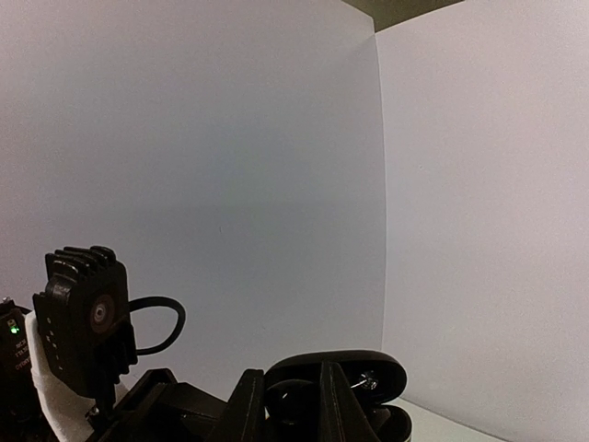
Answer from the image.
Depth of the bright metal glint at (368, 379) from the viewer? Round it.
10 cm

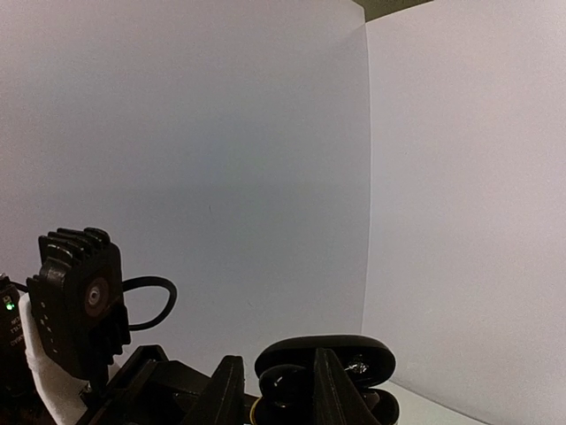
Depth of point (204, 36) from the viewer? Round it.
43 cm

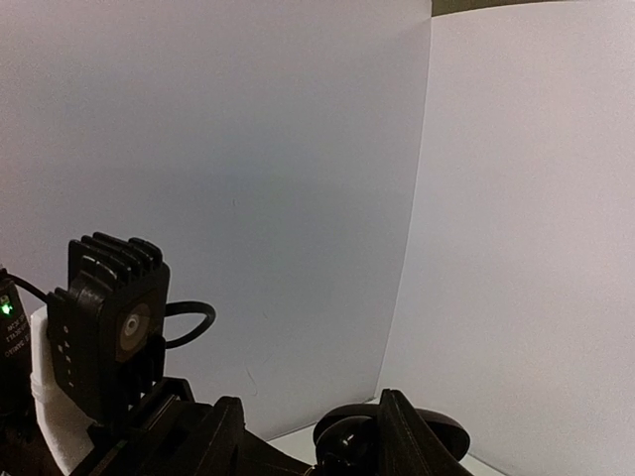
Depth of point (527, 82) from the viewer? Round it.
49 cm

